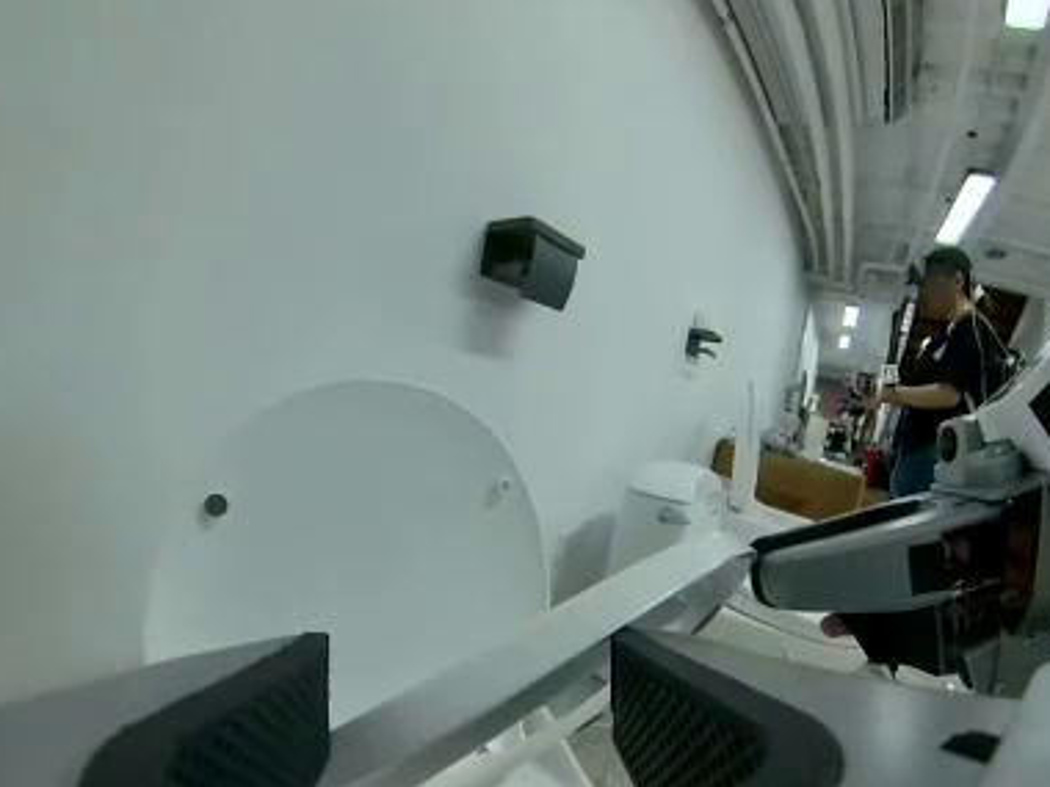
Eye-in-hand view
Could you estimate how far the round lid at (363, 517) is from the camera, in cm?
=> 32.7 centimeters
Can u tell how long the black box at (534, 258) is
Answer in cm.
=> 18.0 centimeters
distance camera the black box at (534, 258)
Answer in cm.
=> 65.8 centimeters
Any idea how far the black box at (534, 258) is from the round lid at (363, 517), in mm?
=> 528 millimeters
